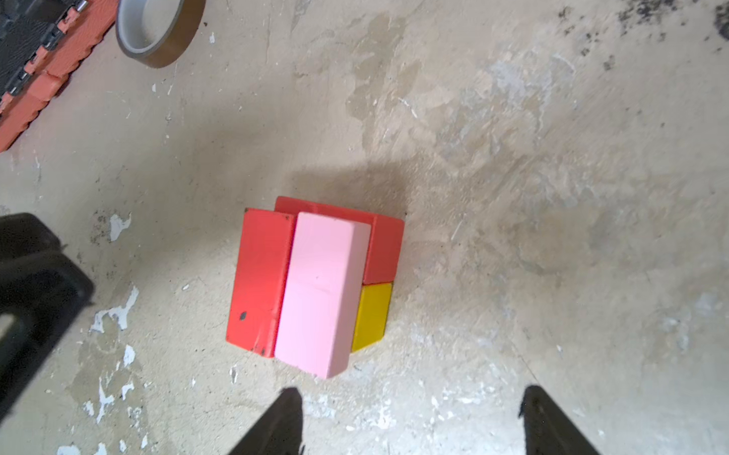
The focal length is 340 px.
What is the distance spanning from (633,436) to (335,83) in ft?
0.703

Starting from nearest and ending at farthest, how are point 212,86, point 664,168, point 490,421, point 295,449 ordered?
1. point 295,449
2. point 664,168
3. point 490,421
4. point 212,86

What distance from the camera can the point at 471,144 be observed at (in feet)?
0.524

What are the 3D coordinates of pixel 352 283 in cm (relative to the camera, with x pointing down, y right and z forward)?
(2.1, -0.4, 14.3)

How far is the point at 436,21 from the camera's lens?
0.174 meters

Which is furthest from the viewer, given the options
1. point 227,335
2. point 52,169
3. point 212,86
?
point 52,169

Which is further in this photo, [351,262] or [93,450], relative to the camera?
[93,450]

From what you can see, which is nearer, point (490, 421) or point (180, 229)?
point (490, 421)

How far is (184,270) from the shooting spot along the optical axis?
0.864 feet

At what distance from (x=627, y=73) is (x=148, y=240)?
0.325 m

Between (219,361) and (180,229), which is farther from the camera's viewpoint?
(180,229)

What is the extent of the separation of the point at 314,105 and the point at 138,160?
179 mm

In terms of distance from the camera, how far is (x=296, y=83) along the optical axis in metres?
0.222

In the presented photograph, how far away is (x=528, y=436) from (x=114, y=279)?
32.9 cm

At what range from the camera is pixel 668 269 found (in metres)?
0.116

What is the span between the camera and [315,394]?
0.647ft

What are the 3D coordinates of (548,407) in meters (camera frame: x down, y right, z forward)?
(0.040, 0.044, 0.078)

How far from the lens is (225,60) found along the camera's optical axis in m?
0.260

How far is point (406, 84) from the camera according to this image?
18.1cm

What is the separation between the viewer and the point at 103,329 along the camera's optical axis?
31.0 centimetres

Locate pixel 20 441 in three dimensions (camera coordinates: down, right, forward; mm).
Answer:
(180, -308, 362)

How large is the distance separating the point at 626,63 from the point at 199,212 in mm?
267

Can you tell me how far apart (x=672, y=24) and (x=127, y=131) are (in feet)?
1.245
